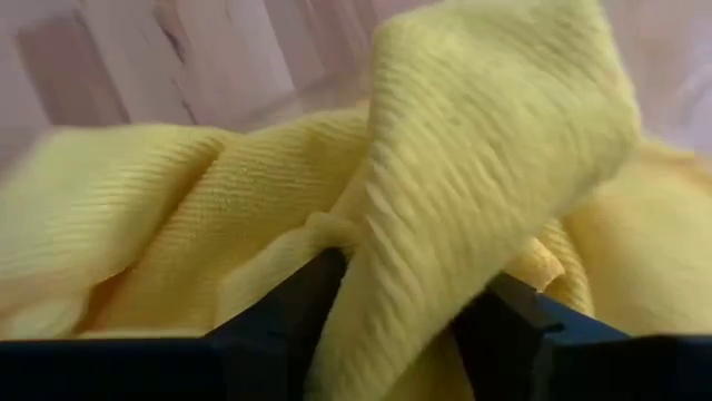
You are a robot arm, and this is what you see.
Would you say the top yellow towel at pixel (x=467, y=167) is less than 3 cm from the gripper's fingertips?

no

